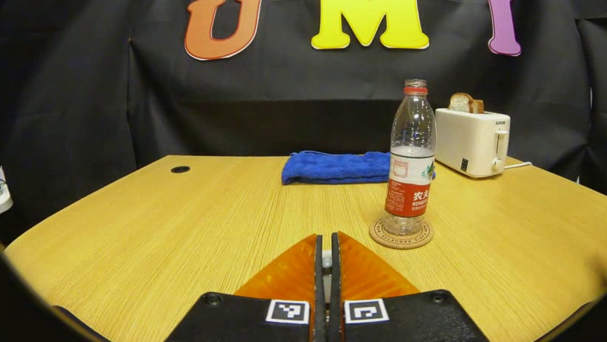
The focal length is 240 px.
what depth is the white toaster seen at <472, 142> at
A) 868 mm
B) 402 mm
B
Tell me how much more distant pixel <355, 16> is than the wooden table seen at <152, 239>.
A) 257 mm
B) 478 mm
A
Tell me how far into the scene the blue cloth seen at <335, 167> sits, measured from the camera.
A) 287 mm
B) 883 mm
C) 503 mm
C
